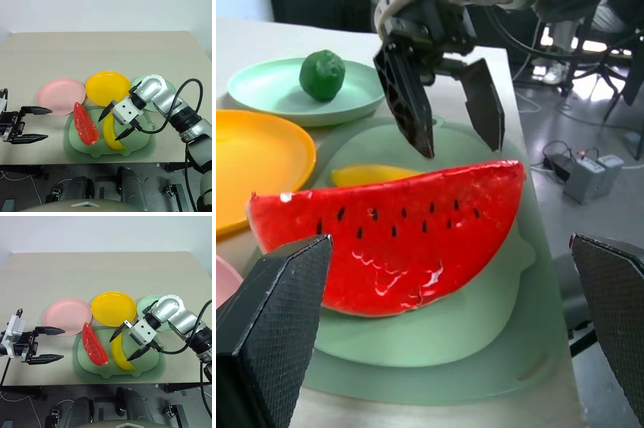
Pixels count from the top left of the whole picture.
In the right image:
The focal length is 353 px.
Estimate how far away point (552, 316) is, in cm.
21.9
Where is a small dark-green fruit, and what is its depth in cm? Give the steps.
Location: (322, 76)
Endpoints: (322, 50), (322, 101)
Size in pixels = 101 - 50 = 51 px
Real size: about 5.7 cm
Distance from the camera = focal length * real size / size in pixels = 353 * 5.7 / 51 = 39.5 cm
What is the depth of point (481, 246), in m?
0.208
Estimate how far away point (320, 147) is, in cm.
35.1
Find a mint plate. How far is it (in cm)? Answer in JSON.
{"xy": [269, 88], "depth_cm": 44.8}
